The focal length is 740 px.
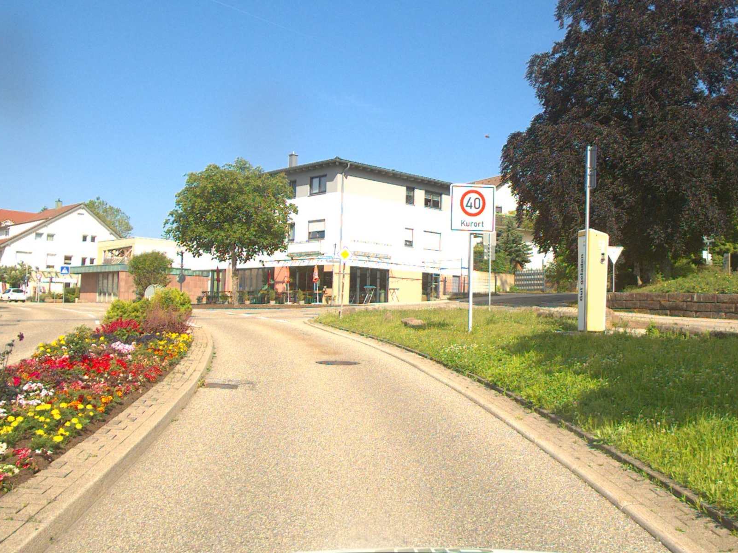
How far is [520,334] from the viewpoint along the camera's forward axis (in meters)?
13.7

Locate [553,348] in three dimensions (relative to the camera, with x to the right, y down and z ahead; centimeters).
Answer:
(295, 109, 1182)

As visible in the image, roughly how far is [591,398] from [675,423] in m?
1.37

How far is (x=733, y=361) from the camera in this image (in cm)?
845

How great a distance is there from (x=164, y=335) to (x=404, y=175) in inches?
1541

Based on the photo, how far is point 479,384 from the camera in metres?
10.4

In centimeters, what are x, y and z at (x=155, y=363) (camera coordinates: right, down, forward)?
(-309, 120, 1088)

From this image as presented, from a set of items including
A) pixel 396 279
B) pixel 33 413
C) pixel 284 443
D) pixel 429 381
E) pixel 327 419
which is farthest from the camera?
pixel 396 279

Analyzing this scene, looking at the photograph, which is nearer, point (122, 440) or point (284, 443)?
point (122, 440)

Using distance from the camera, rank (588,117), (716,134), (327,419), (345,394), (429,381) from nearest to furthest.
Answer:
(327,419) → (345,394) → (429,381) → (716,134) → (588,117)

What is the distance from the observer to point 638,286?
35574 mm

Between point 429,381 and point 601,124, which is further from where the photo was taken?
point 601,124

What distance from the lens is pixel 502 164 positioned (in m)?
40.3

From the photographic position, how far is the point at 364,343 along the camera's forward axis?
18.1 m

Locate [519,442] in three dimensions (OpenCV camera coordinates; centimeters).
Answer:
(139, 146, 684)

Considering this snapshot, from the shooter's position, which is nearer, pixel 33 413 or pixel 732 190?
pixel 33 413

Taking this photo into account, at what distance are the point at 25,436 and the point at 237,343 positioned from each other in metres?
12.2

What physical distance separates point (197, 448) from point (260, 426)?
102 centimetres

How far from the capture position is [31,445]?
5816 millimetres

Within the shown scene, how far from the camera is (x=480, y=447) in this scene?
680 centimetres

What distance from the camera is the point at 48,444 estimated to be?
562 centimetres

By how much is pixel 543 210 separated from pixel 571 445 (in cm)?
3033

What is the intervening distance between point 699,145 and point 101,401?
3020cm
